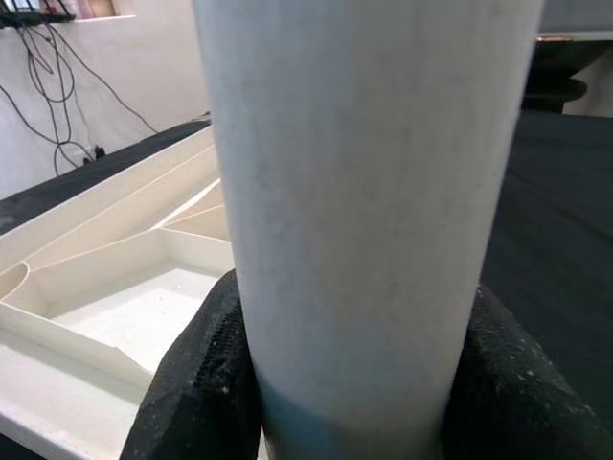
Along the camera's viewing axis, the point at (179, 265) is 11.9 in out.
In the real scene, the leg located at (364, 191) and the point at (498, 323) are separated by 1.3 in, point to point.
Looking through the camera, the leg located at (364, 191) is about 2.1 in away.
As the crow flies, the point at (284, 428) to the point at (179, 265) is 10.1 in.
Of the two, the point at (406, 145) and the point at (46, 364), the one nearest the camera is the point at (406, 145).
